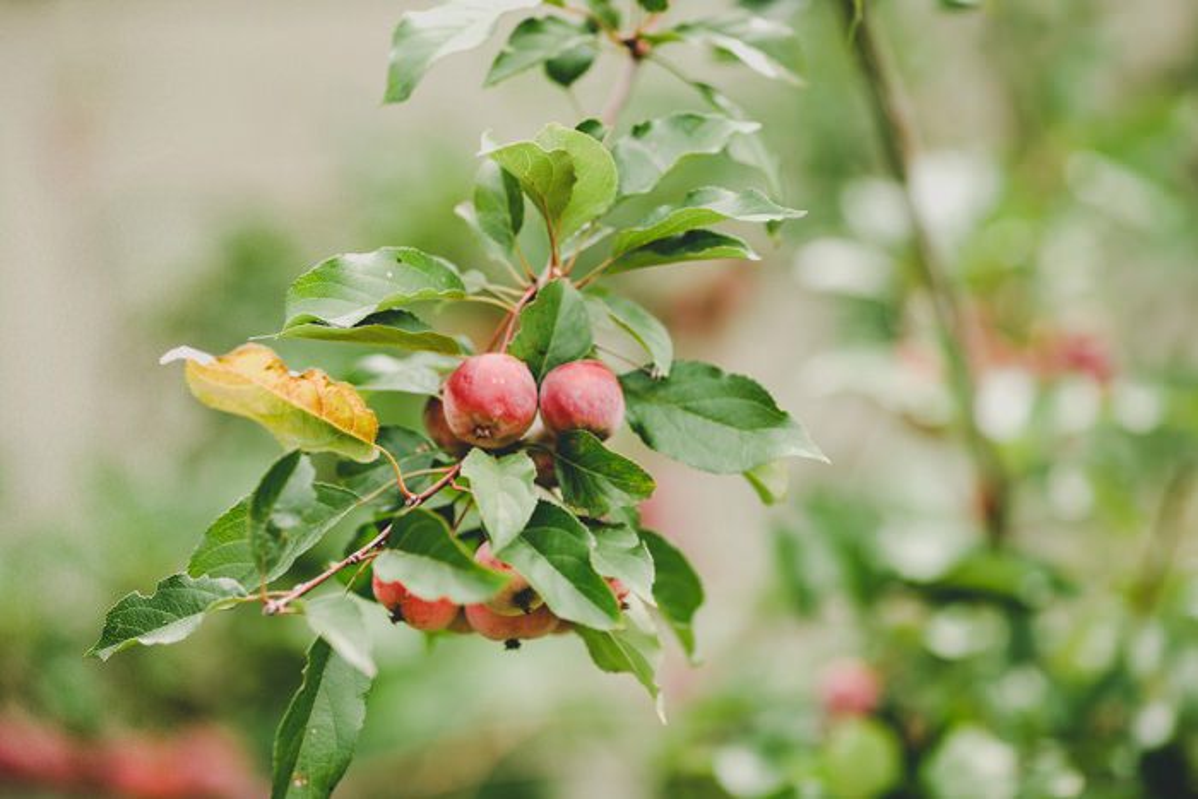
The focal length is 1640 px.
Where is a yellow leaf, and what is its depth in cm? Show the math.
Location: (283, 399)
Edge pixels: (166, 353), (373, 437)
Span in the image = √((373 − 166)² + (437 − 353)²) = 223 px
Physical span ≈ 7.1 cm
Distance = focal length × physical span / span in the image = 1640 × 7.1 / 223 = 52.2 cm
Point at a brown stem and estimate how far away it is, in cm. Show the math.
Location: (358, 553)
Edge pixels: (267, 615), (461, 469)
Span in the image = √((461 − 267)² + (615 − 469)²) = 243 px
Physical span ≈ 7.6 cm
Distance = focal length × physical span / span in the image = 1640 × 7.6 / 243 = 51.3 cm
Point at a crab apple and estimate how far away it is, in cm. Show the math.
Location: (490, 401)
Edge pixels: (461, 438), (522, 361)
Span in the image = √((522 − 461)² + (438 − 361)²) = 98 px
Physical span ≈ 3.3 cm
Distance = focal length × physical span / span in the image = 1640 × 3.3 / 98 = 55.2 cm
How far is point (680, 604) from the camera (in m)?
0.628
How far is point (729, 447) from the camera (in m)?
0.567
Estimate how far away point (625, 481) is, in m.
0.547
